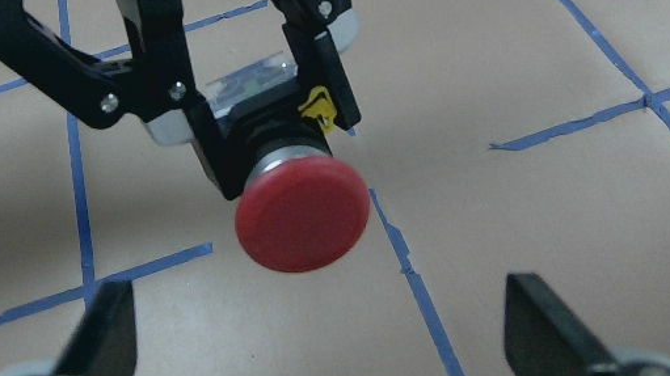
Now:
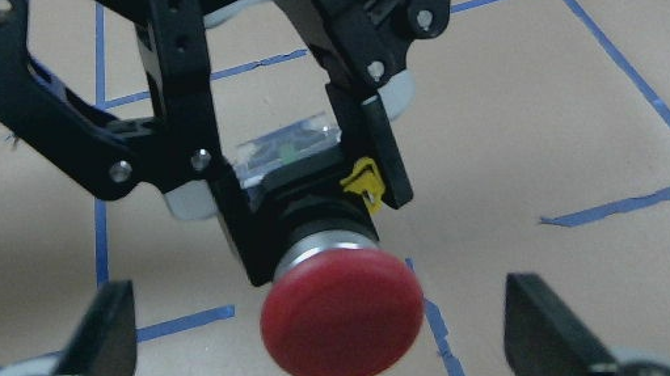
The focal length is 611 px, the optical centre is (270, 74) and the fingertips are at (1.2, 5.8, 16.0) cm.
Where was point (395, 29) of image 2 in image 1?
out of view
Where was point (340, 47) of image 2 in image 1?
out of view
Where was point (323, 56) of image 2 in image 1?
[279, 0]
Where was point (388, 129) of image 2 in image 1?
[338, 60]
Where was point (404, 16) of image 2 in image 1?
out of view
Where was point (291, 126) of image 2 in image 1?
[254, 64]
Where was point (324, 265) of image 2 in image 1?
[285, 171]
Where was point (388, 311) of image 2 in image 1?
[339, 204]
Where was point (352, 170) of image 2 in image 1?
[307, 98]
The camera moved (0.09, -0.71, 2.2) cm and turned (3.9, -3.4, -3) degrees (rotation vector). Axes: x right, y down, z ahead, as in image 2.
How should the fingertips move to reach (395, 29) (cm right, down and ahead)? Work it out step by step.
Match in image 1: out of view, so can't triangulate
Depth by eye ≈ 18.5 cm
Right of the camera = (x − centre x) × depth ÷ focal length = (395 − 270) × 18.5 ÷ 611 = 3.8 cm
Down from the camera = (y − centre y) × depth ÷ focal length = (29 − 74) × 18.5 ÷ 611 = -1.4 cm
From the fingertips = (right, down, depth) − fingertips = (3.8, -1.4, 18.5) − (1.2, 5.8, 16.0) = (2.6, -7.2, 2.5) cm
Between the fingers? no
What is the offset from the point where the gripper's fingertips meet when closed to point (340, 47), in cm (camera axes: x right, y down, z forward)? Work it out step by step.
Match in image 1: out of view, so can't triangulate
Depth by eye ≈ 17.2 cm
Right of the camera = (x − centre x) × depth ÷ focal length = (340 − 270) × 17.2 ÷ 611 = 2.0 cm
Down from the camera = (y − centre y) × depth ÷ focal length = (47 − 74) × 17.2 ÷ 611 = -0.8 cm
From the fingertips = (right, down, depth) − fingertips = (2.0, -0.8, 17.2) − (1.2, 5.8, 16.0) = (0.8, -6.6, 1.2) cm
Between the fingers? no
